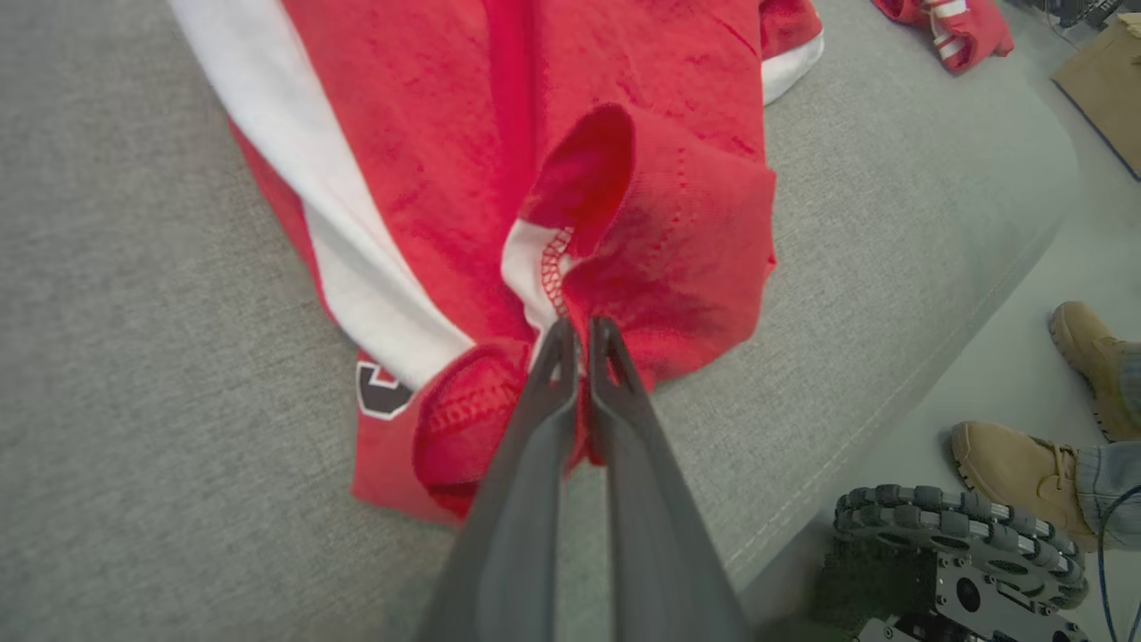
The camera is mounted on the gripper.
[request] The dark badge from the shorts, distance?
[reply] 6.7 cm
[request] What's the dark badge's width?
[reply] 1.3 cm
